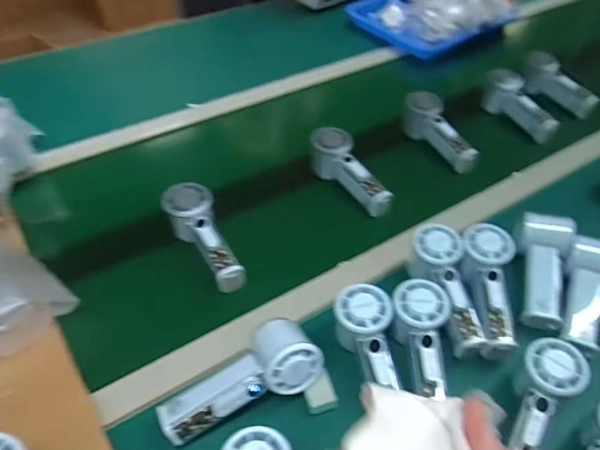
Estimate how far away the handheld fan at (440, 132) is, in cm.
74.0
